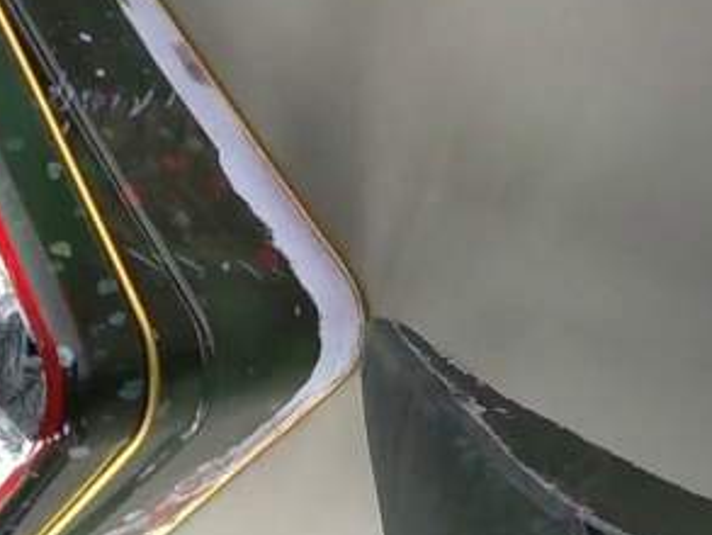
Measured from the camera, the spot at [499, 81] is 16.4 centimeters away.
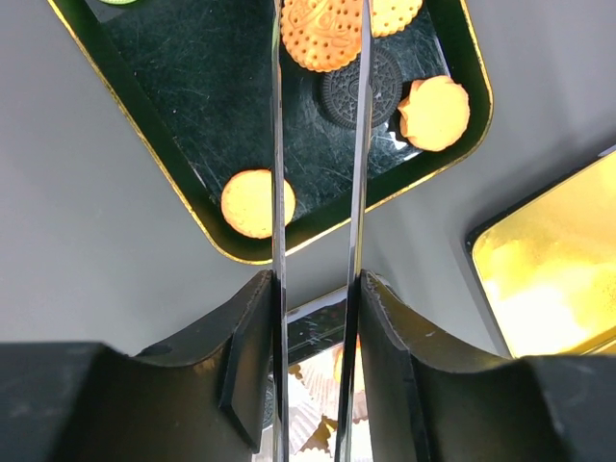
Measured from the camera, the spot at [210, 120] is 21.5 centimeters away.
